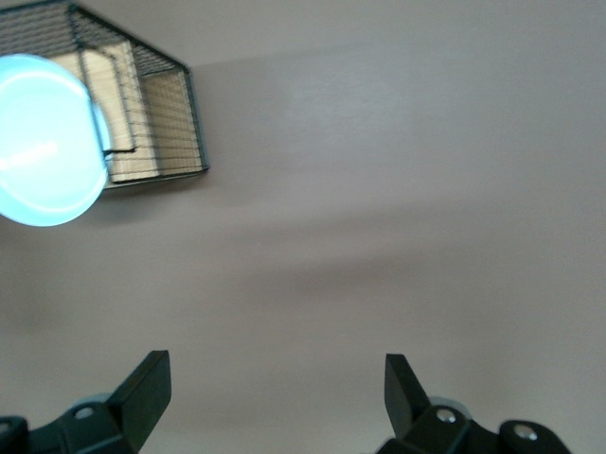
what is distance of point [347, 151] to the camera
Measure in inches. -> The camera is 21.6 inches from point [347, 151].
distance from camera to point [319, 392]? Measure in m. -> I'd estimate 0.633 metres.
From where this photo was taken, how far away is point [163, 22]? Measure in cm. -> Estimated at 53.8 centimetres.
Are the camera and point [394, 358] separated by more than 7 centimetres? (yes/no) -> yes
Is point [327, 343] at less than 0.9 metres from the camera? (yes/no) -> yes
